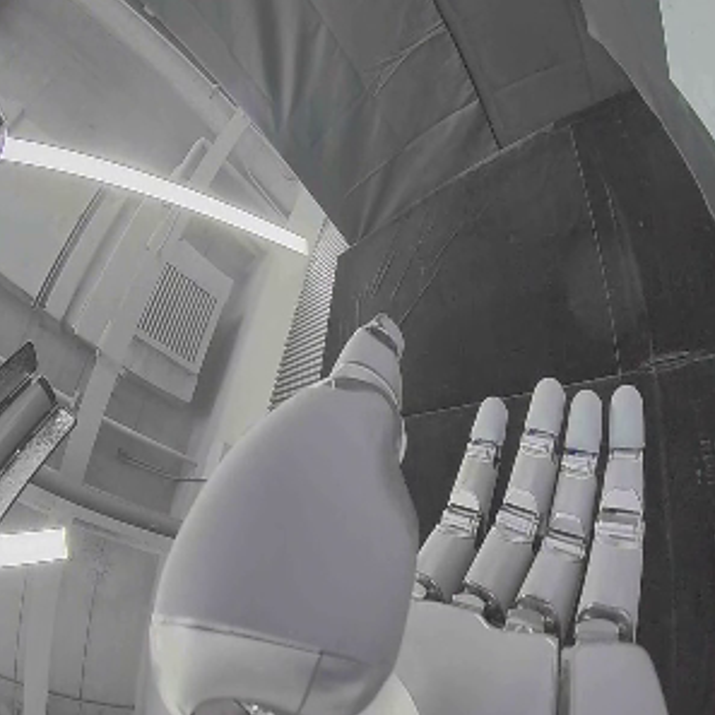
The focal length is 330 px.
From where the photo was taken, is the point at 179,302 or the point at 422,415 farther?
the point at 179,302

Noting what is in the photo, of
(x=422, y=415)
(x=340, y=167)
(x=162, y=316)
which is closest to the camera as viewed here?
(x=422, y=415)

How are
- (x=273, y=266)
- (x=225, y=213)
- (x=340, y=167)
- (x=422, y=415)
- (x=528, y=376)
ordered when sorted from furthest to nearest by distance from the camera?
(x=273, y=266) → (x=225, y=213) → (x=340, y=167) → (x=422, y=415) → (x=528, y=376)

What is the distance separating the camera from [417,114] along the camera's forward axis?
1013mm

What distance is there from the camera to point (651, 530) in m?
0.397

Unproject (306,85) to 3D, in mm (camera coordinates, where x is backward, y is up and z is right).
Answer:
(-1031, 783, -190)

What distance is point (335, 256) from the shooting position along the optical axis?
158.1cm

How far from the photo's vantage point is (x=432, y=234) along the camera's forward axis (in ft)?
3.546

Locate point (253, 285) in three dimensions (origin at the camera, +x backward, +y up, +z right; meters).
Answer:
(-2.350, 0.438, -0.768)

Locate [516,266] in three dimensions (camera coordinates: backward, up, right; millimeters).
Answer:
(-795, 205, 419)

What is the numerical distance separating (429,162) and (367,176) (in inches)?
9.97

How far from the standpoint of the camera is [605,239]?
0.630 metres

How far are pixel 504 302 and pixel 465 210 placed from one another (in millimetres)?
348

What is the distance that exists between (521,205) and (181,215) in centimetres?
177.5

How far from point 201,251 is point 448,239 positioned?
5.658 feet

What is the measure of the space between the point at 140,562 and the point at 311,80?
2223 millimetres

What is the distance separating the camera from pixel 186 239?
6.436 ft

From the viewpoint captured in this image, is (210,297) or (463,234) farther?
(210,297)

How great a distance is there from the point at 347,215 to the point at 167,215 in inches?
48.08

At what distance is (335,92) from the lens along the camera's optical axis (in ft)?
3.388

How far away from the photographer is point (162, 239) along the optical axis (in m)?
1.682

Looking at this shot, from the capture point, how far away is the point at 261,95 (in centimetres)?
108.0

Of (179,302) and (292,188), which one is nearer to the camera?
(179,302)
